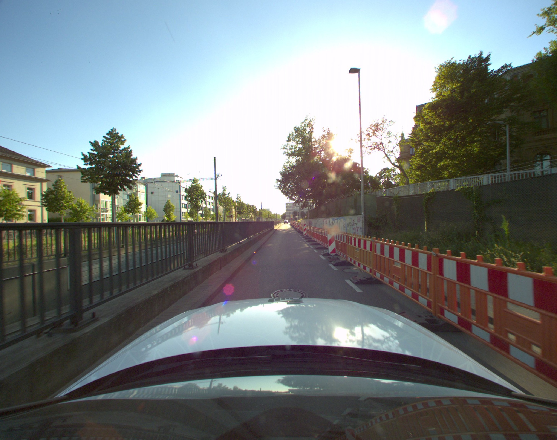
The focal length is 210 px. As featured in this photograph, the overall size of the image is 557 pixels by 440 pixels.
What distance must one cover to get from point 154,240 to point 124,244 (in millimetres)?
564

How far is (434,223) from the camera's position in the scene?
889cm

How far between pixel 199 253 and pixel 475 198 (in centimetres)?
862

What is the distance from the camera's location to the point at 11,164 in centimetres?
3194

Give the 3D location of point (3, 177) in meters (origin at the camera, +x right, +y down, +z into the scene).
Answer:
(-41.48, -6.11, 31.05)

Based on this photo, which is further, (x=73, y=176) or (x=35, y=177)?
(x=73, y=176)

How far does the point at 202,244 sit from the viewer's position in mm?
5331

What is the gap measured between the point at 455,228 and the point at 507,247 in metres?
2.26

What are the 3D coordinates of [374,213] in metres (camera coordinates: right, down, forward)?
(6.55, -0.38, 14.75)

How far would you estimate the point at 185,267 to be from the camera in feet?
14.5

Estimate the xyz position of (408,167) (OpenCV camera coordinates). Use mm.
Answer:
(14276, -5703, 23527)

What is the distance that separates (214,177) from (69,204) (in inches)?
579

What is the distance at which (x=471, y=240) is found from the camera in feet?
21.0

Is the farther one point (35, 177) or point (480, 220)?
point (35, 177)

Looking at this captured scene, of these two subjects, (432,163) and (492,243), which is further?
(432,163)

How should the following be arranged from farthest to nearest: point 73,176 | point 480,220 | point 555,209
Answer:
point 73,176
point 480,220
point 555,209

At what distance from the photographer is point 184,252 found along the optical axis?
14.2 ft

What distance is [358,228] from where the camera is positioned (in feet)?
44.5

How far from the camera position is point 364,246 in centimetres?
575

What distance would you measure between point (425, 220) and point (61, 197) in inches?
1211

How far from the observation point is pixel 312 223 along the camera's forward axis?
1472 inches

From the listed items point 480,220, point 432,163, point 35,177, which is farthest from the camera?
point 35,177

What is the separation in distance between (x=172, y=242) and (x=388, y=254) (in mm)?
4391
